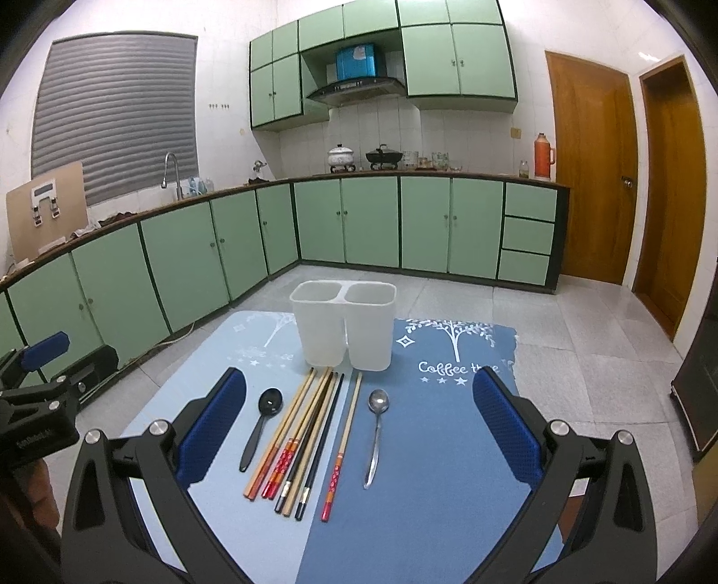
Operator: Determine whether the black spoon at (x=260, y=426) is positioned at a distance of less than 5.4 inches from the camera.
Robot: no
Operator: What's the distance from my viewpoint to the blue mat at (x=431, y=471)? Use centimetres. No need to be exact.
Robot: The depth of the blue mat at (x=431, y=471) is 25 centimetres.
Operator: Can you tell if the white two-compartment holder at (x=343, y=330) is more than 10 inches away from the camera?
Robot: yes
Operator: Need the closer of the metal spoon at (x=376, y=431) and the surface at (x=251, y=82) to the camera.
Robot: Of the surface at (x=251, y=82) and the metal spoon at (x=376, y=431), the one nearer the lens is the metal spoon at (x=376, y=431).
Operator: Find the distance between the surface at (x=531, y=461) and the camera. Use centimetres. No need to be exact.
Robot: From where the picture was taken, the surface at (x=531, y=461) is about 6 centimetres away.
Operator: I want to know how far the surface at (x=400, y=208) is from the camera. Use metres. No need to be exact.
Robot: The distance between the lens and the surface at (x=400, y=208) is 1.88 metres.
